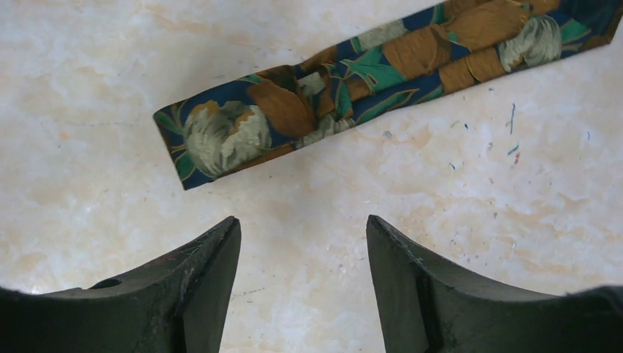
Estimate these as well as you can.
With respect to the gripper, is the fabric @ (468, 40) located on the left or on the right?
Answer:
right
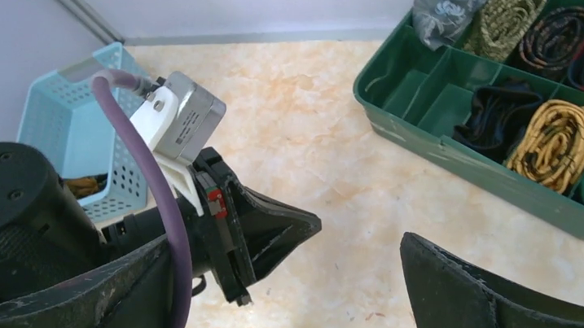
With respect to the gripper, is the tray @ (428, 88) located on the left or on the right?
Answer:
right
